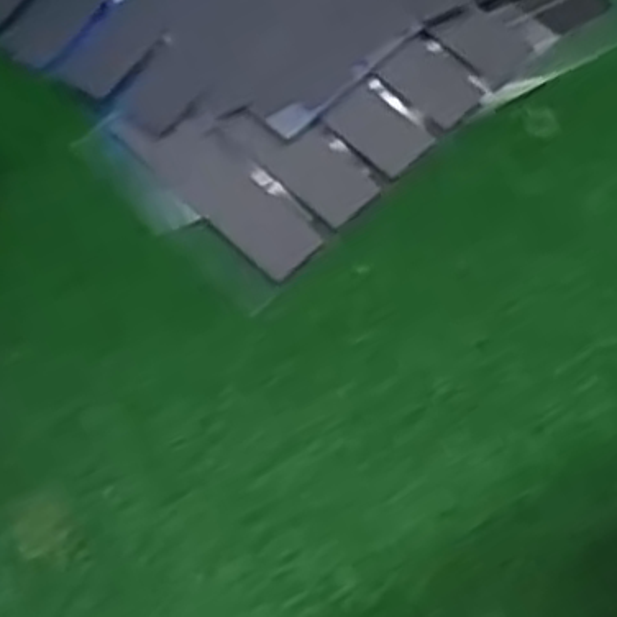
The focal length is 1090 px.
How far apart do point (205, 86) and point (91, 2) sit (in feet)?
0.108

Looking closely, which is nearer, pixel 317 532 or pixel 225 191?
pixel 317 532

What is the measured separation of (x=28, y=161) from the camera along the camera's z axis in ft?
0.689

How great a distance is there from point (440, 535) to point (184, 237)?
7.2 cm

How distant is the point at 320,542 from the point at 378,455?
0.057ft

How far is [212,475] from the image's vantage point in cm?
18.5

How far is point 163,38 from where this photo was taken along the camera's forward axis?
0.220 meters

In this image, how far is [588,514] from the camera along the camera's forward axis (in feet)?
0.586

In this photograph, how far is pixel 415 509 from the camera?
18.1cm

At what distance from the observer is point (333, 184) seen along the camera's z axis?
206 mm

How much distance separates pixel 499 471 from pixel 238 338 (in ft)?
0.168

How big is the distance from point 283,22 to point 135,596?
113mm

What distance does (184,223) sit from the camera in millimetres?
205

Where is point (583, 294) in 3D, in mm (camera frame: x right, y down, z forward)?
(50, -3, 195)

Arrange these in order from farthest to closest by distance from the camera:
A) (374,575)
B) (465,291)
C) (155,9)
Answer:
(155,9)
(465,291)
(374,575)

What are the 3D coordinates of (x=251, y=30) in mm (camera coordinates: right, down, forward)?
(-11, -56, 219)

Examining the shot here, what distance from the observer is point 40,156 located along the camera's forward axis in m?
0.210

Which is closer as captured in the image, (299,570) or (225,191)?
(299,570)

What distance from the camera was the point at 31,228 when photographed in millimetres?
205

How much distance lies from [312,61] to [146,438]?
0.081 metres

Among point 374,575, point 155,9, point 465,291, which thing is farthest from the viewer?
point 155,9

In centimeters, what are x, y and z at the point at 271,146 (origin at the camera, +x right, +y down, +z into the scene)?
(-0.7, -3.1, 20.9)
